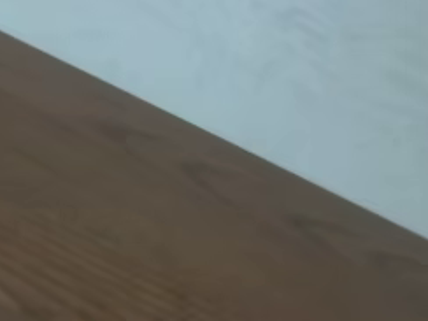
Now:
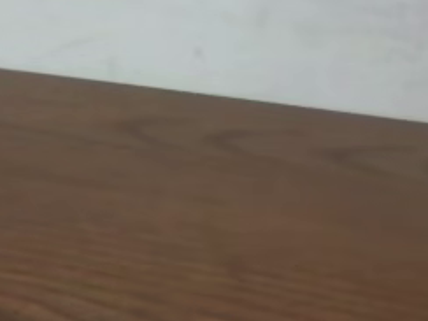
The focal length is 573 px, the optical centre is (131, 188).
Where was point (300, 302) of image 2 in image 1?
out of view
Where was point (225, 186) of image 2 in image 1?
[189, 218]
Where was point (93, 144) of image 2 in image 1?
[76, 138]
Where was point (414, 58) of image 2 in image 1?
[388, 155]
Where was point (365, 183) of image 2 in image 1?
[315, 255]
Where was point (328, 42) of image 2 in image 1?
[318, 115]
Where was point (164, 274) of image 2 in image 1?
[114, 285]
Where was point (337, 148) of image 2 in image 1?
[297, 214]
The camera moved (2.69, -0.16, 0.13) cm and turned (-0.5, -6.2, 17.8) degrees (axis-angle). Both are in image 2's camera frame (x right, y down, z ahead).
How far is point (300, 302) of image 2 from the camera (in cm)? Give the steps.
Match in image 1: out of view, so can't triangulate
Depth ≈ 35.5 cm
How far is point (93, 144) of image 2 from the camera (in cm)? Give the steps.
Match in image 1: (76, 138)
Lens distortion: small
Corrected for the turn = (76, 138) rotated by (0.5, 6.2, -17.8) degrees = (124, 143)
Disparity in x = 124 − 93 = 31 px
Pixels from centre = 124 − 131 = -7 px
Depth = (focal length × move right − pixels from centre × move ahead) ÷ disparity = (573 × 2.69 − (-7) × 0.13) ÷ 31 = (1541.37 − (-0.91)) ÷ 31 = 1542.28 ÷ 31 = 49.8 cm
